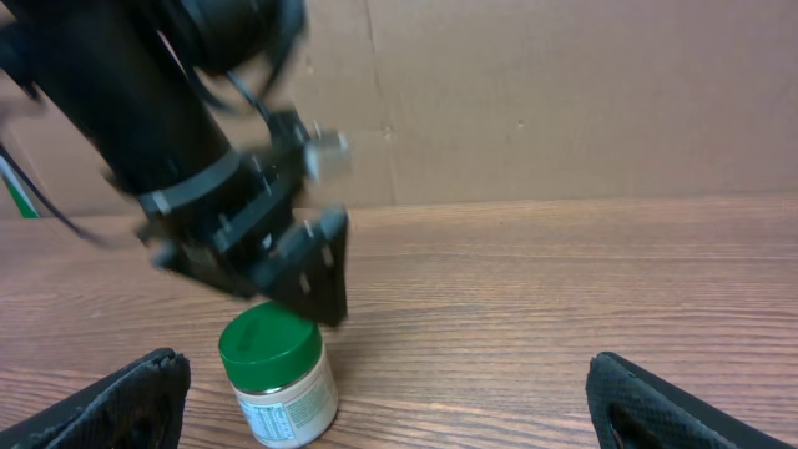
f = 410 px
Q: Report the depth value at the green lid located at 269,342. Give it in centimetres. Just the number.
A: 26.3
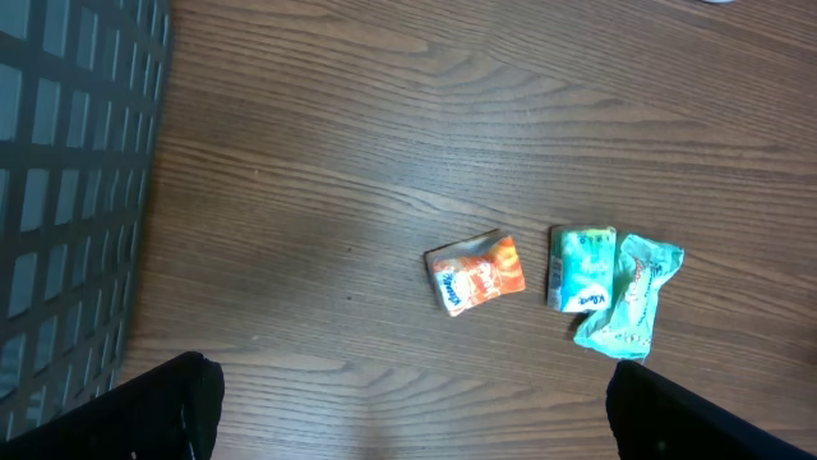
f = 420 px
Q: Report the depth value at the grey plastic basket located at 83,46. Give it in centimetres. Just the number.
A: 18.5
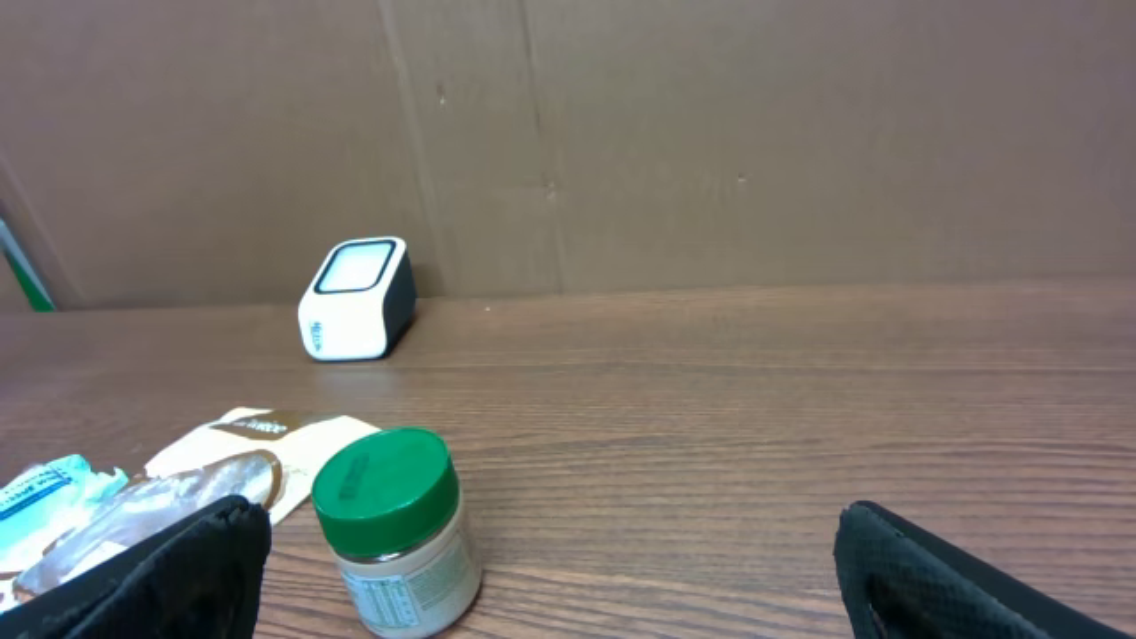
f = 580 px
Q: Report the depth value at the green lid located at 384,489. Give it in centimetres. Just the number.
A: 26.3
